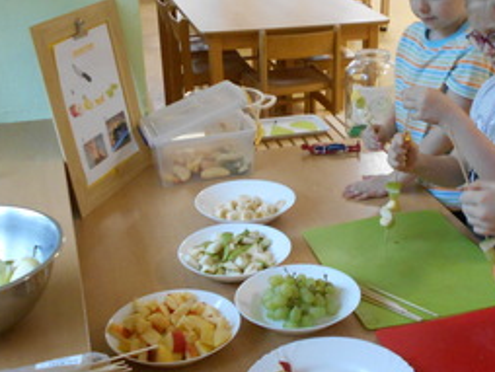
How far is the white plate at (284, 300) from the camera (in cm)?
124.8
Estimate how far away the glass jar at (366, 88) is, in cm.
176.8
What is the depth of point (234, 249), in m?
1.428
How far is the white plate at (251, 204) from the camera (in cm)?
163.5
